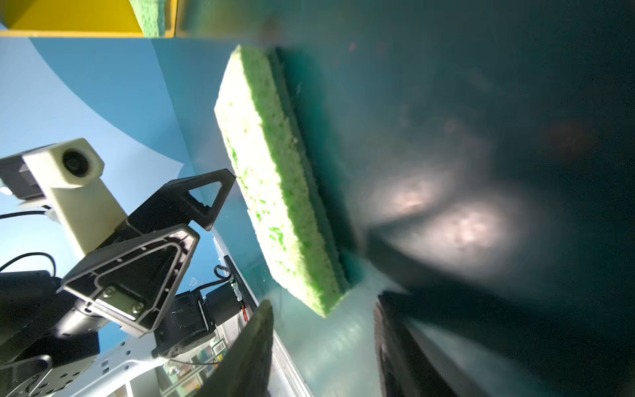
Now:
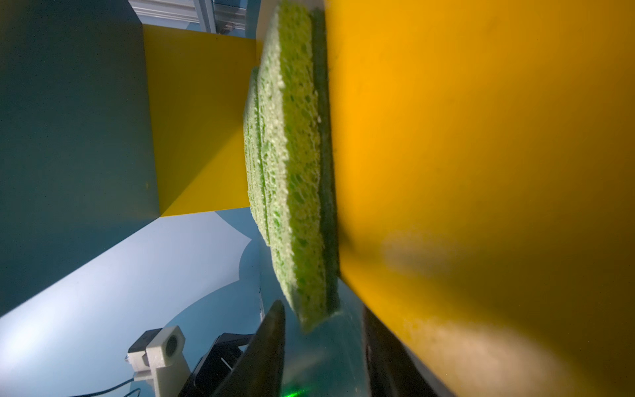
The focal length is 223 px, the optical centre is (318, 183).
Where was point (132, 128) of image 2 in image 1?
out of view
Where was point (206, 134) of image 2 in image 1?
out of view
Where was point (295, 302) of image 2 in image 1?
moved
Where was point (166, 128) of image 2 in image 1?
out of view
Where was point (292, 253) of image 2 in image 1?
moved
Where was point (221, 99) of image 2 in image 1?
out of view
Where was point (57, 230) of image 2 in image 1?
out of view
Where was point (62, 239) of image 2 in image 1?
out of view
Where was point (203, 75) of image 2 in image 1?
out of view
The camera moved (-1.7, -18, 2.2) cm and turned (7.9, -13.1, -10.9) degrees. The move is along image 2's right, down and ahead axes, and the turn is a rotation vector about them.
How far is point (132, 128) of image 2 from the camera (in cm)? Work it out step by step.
In image 1: out of view, so can't triangulate
Depth by eye ≈ 19.7 cm
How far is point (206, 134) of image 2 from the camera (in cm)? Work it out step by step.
In image 1: out of view, so can't triangulate
Depth by eye ≈ 26.3 cm
